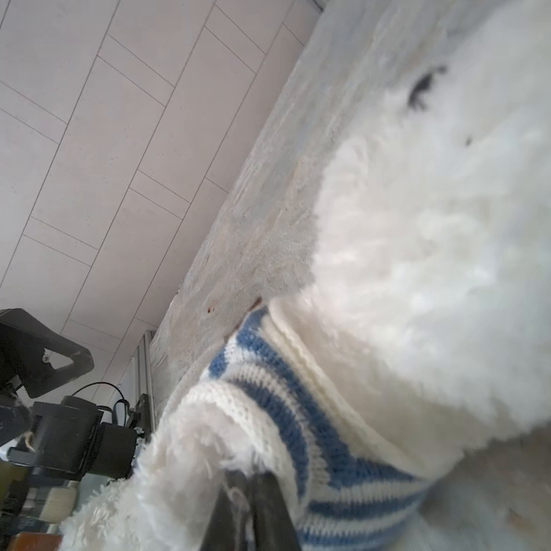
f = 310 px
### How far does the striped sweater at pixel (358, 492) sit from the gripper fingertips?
4.0 cm.

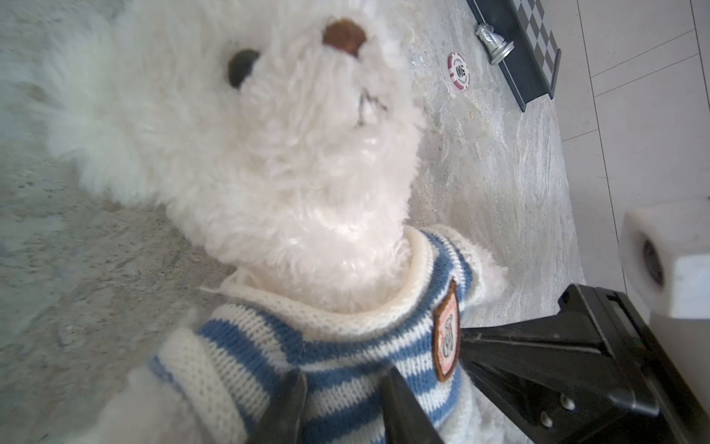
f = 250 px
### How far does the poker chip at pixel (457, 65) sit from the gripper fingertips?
34.0 cm.

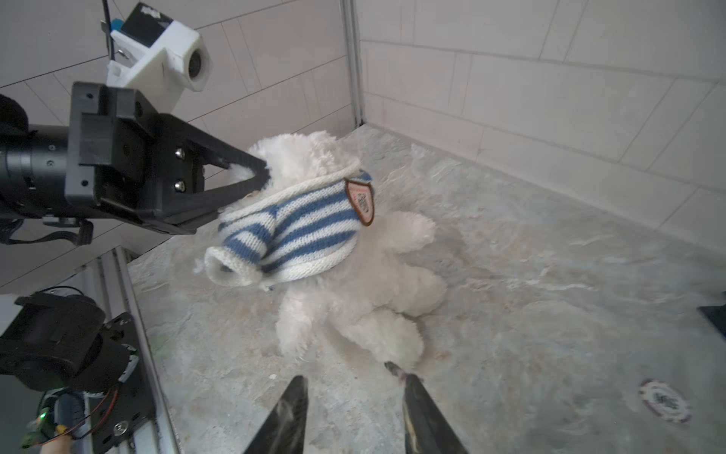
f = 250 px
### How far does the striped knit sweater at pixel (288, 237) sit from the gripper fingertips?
10.4 cm.

